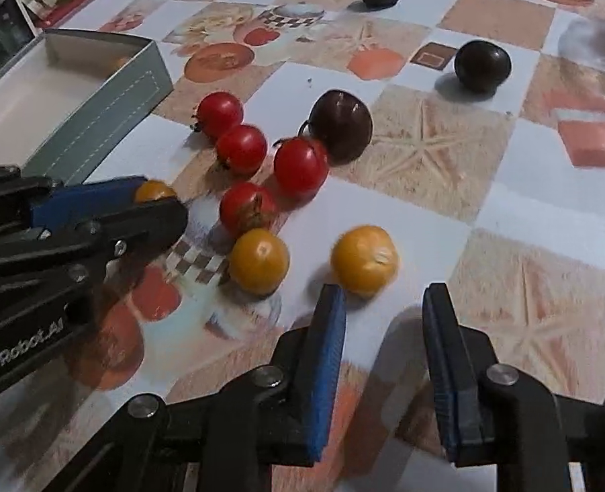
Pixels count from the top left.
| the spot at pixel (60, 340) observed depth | 9.2 cm |
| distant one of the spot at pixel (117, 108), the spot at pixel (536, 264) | The spot at pixel (117, 108) |
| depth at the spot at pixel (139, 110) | 21.8 cm |
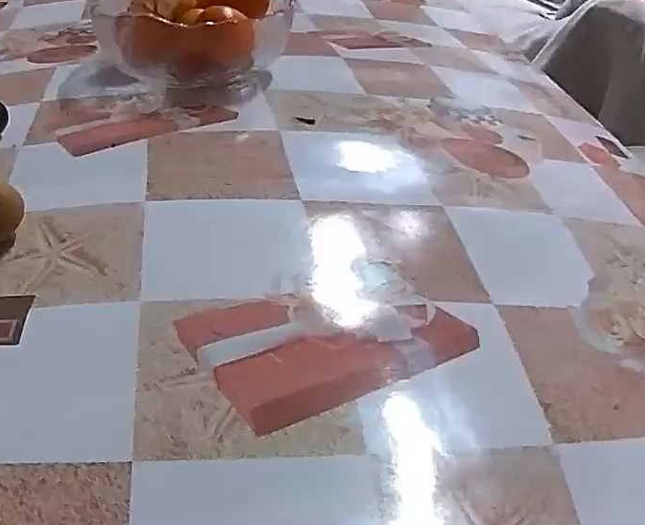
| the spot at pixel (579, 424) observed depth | 17.9 cm |
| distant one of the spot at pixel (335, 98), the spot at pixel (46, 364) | The spot at pixel (335, 98) |
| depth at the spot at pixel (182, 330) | 18.2 cm |
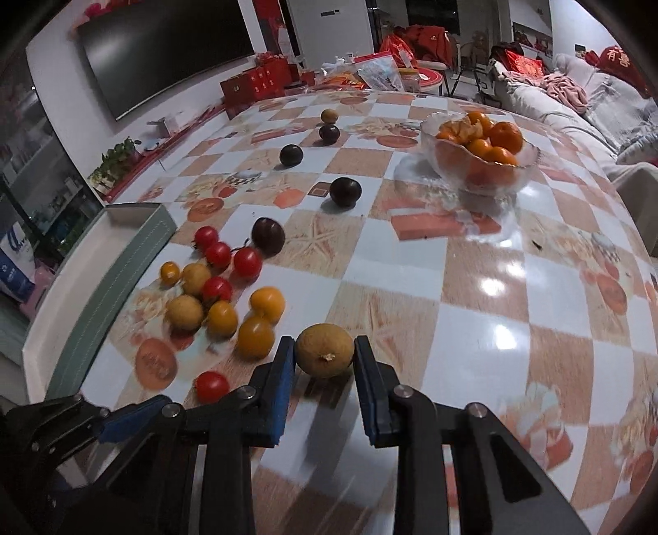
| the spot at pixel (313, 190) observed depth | 23.1 cm |
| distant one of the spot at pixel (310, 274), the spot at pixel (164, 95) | The spot at pixel (164, 95) |
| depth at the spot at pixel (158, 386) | 14.2 cm |
